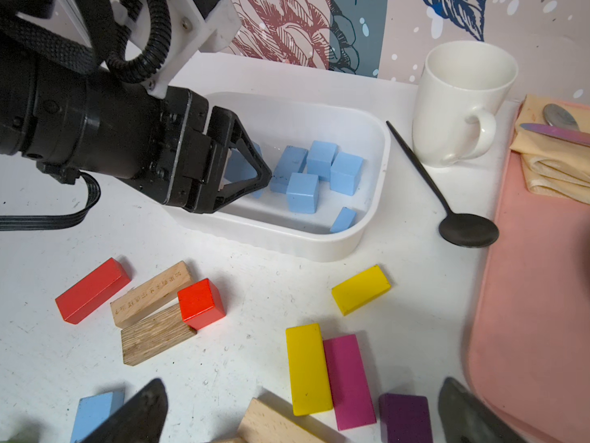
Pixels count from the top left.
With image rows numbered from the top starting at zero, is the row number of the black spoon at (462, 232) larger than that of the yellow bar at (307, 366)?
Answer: No
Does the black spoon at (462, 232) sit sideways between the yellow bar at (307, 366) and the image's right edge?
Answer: Yes
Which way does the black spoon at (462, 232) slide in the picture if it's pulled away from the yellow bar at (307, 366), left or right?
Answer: Right
